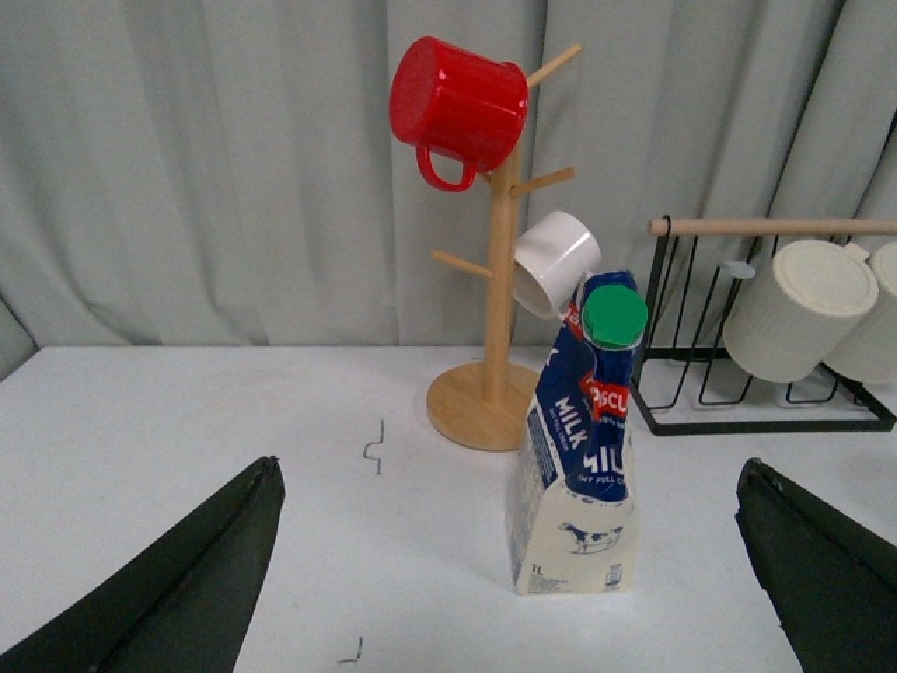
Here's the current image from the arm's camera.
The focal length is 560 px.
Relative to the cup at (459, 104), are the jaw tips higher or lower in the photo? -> In the photo, the jaw tips appear lower than the cup at (459, 104).
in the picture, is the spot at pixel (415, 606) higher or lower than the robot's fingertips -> The spot at pixel (415, 606) is lower in the picture.
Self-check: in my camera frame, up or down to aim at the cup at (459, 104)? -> Shift up.
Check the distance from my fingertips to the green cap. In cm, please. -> About 18.2 cm from the green cap.
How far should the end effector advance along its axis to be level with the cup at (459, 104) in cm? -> Estimated 29.4 cm.
